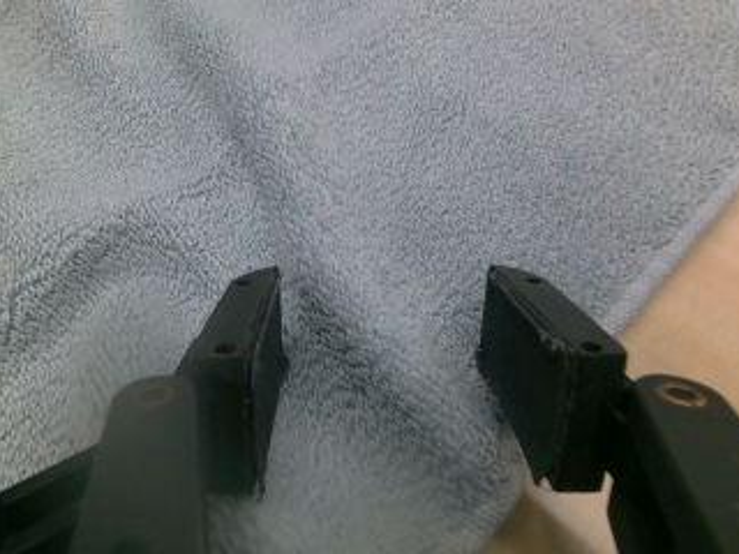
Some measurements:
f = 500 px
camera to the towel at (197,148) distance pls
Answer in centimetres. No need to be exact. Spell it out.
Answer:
thirteen centimetres
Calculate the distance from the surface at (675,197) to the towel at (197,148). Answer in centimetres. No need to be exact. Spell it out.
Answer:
twelve centimetres
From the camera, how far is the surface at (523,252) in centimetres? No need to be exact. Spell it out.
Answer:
eleven centimetres
